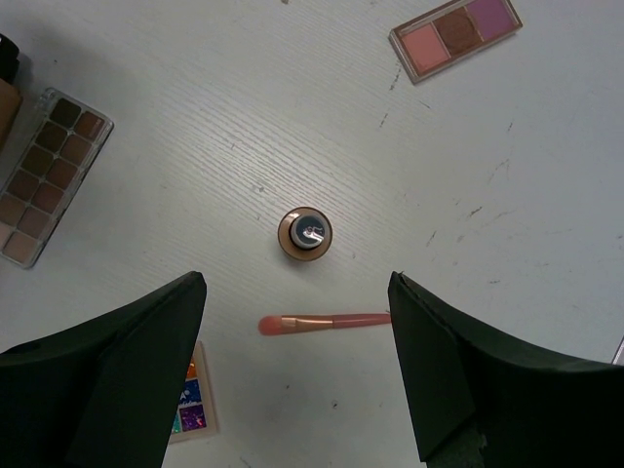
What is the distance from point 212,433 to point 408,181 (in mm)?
250

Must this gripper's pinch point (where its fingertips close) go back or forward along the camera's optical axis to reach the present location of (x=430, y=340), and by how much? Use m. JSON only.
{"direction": "back", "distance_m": 0.052}

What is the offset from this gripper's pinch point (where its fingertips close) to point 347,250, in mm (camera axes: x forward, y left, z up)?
(157, -34, 8)

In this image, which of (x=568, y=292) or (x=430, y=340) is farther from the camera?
(x=568, y=292)

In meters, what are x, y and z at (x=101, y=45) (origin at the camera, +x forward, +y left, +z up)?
(0.298, 0.166, 0.153)

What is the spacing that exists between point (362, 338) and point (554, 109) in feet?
0.837

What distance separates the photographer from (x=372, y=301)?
0.306 metres

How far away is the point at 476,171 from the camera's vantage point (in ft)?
1.040

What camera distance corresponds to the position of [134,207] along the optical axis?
0.295 m

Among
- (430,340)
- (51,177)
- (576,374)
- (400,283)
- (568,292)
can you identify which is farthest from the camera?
(568,292)

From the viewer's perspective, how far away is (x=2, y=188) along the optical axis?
0.286 metres

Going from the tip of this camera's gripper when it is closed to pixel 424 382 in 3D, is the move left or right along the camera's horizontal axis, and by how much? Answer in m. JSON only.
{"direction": "right", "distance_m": 0.037}

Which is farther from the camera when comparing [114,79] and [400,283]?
[114,79]

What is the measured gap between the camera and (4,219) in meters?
0.285

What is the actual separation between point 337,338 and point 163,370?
0.208m

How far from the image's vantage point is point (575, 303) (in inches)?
12.57

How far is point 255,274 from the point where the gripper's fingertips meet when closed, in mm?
155

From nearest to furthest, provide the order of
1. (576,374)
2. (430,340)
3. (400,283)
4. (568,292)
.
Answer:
(576,374) → (430,340) → (400,283) → (568,292)

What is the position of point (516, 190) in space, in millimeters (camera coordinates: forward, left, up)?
(319, -172, 41)

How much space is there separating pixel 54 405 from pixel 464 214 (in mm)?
307

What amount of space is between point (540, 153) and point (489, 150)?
0.045 metres

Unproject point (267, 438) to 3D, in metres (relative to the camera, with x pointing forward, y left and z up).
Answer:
(0.295, 0.035, -0.154)

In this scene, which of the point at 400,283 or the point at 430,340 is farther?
the point at 400,283

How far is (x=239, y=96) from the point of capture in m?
0.304

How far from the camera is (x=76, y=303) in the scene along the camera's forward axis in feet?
0.945

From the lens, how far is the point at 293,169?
305 mm

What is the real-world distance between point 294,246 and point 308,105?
13.0 cm
